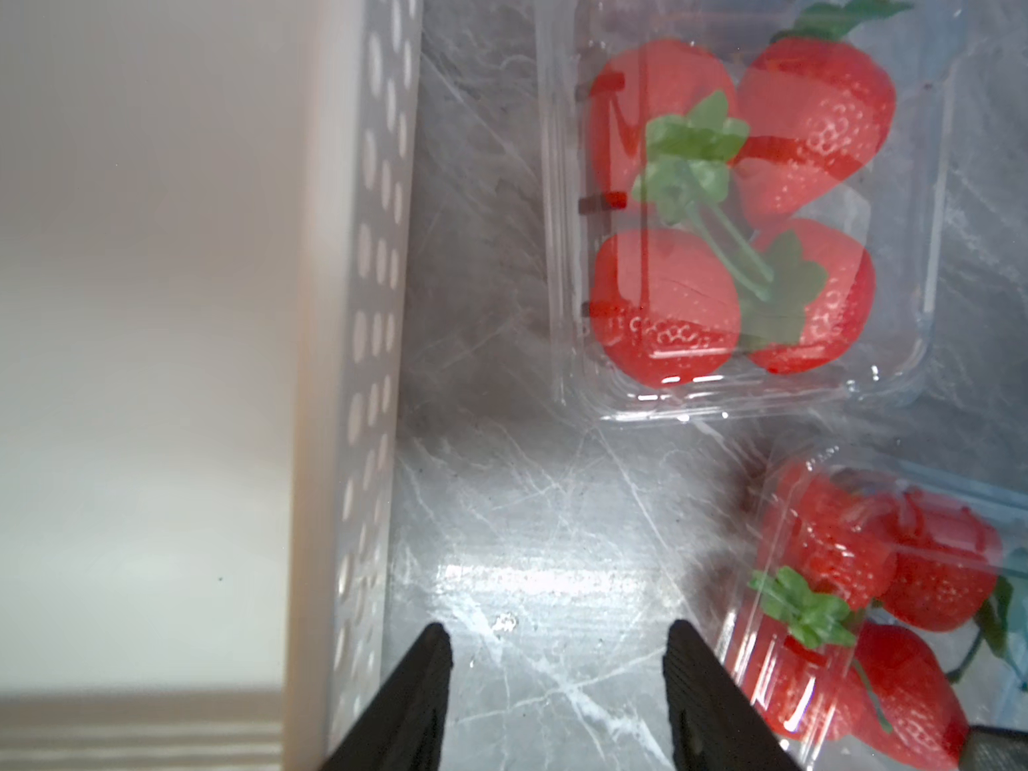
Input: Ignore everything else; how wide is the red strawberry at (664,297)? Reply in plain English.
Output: The width of the red strawberry at (664,297) is 3.7 cm.
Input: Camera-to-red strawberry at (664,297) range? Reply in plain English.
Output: The distance between the lens and the red strawberry at (664,297) is 10.8 cm.
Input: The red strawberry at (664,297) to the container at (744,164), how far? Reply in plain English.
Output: The real-world distance between the red strawberry at (664,297) and the container at (744,164) is approximately 3.4 cm.
